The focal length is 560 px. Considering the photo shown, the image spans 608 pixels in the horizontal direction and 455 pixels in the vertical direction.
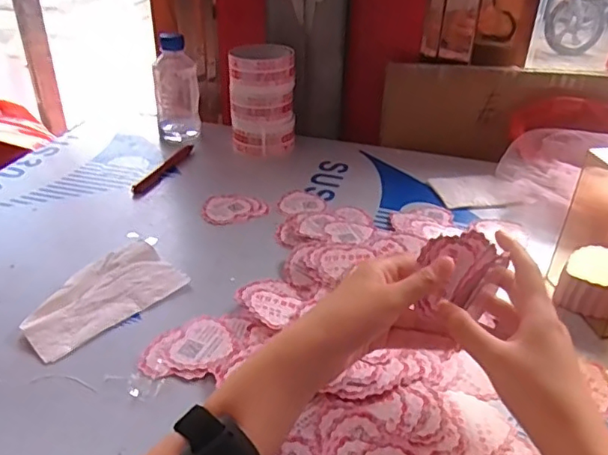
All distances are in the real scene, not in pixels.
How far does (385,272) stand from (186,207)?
0.329 m

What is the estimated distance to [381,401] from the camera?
16.27 inches

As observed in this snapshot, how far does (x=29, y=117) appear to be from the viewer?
1.076 metres

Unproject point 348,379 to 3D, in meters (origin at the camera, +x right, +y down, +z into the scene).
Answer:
(0.034, 0.115, 0.420)

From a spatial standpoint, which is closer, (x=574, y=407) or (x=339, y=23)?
(x=574, y=407)

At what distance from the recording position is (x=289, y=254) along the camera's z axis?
56.4 centimetres

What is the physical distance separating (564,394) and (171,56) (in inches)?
26.32

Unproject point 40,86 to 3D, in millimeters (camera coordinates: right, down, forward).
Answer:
(-1018, -546, 2148)

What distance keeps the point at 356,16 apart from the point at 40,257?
50.7 cm

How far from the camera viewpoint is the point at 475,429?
40.3cm

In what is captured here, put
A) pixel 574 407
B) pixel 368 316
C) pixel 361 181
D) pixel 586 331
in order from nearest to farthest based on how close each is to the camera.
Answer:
pixel 574 407
pixel 368 316
pixel 586 331
pixel 361 181

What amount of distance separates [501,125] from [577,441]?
56.5cm

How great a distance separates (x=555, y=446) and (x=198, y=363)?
259 millimetres

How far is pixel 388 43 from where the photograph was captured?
77.9 centimetres

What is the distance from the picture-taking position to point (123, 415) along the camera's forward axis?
404 millimetres

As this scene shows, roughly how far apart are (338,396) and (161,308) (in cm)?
18.2

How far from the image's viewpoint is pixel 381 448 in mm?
378

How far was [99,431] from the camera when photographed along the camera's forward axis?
0.391 m

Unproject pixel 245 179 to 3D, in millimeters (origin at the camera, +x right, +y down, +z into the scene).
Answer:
(-79, -66, 756)

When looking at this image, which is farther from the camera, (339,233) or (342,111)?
(342,111)

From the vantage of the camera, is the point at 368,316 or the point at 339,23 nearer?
the point at 368,316

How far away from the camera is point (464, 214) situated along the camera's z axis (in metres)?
0.657

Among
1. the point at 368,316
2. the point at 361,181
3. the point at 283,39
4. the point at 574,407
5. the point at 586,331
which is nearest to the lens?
the point at 574,407
